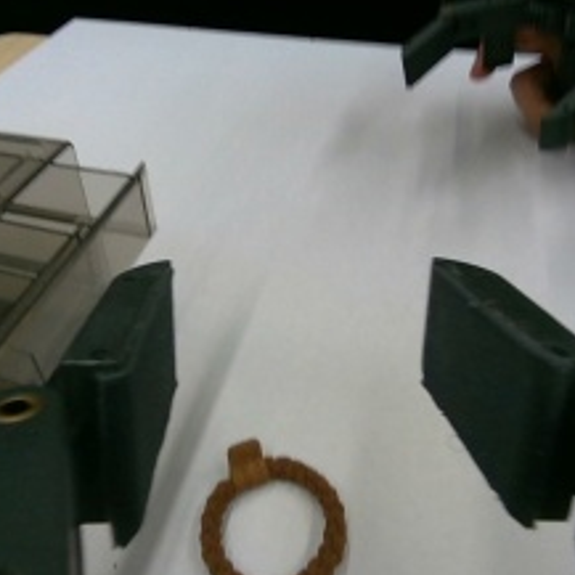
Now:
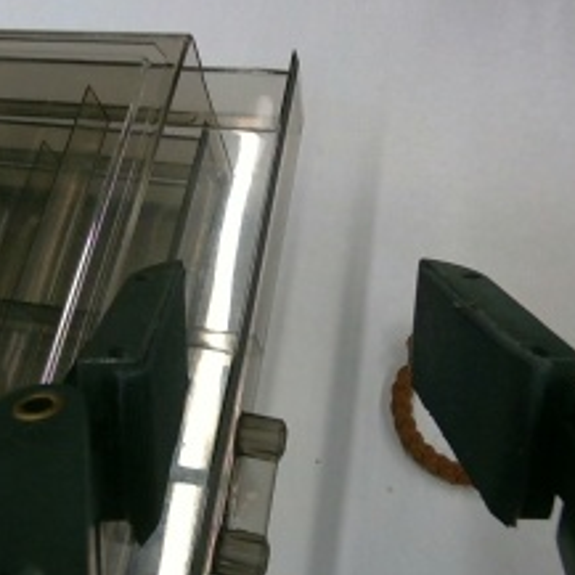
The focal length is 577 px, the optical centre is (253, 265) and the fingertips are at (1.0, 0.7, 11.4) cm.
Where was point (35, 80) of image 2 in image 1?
out of view
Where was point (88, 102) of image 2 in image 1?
out of view
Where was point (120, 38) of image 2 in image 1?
[16, 139]
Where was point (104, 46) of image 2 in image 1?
[3, 142]
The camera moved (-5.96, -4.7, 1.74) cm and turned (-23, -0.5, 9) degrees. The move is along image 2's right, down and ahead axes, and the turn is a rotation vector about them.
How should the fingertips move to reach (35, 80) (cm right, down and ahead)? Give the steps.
In image 1: out of view, so can't triangulate
Estimated depth ~ 17.6 cm
Right of the camera = (x - centre x) * depth / focal length = (35 - 253) * 17.6 / 577 = -6.6 cm
Down from the camera = (y - centre y) * depth / focal length = (80 - 265) * 17.6 / 577 = -5.6 cm
From the fingertips = (right, down, depth) - fingertips = (-6.6, -5.6, 17.6) - (1.0, 0.7, 11.4) = (-7.6, -6.3, 6.2) cm
Between the fingers? no
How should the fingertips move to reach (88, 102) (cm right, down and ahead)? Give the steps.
In image 1: out of view, so can't triangulate
Estimated depth ~ 18.1 cm
Right of the camera = (x - centre x) * depth / focal length = (88 - 253) * 18.1 / 577 = -5.2 cm
Down from the camera = (y - centre y) * depth / focal length = (102 - 265) * 18.1 / 577 = -5.1 cm
From the fingertips = (right, down, depth) - fingertips = (-5.2, -5.1, 18.1) - (1.0, 0.7, 11.4) = (-6.2, -5.8, 6.7) cm
Between the fingers? no
